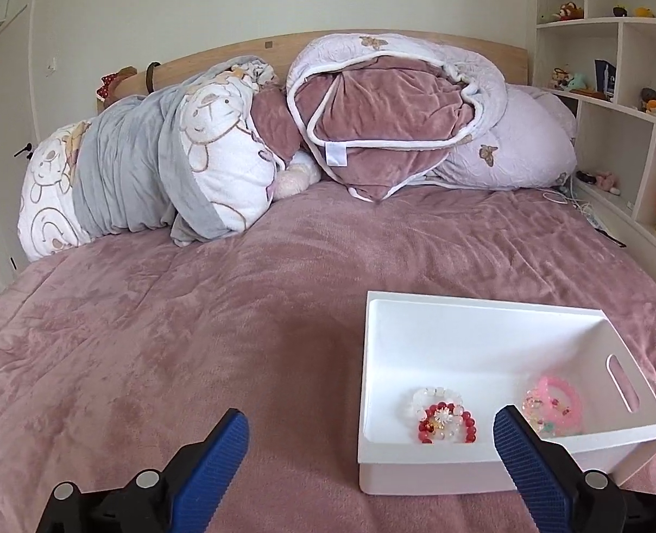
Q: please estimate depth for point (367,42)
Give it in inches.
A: 27.9 inches
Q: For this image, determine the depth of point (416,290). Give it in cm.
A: 50.6 centimetres
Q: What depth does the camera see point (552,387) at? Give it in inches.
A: 12.5 inches
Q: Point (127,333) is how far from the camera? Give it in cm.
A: 44.5 centimetres
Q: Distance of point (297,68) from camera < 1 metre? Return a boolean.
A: true
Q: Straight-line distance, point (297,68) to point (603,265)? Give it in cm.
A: 83.5 centimetres
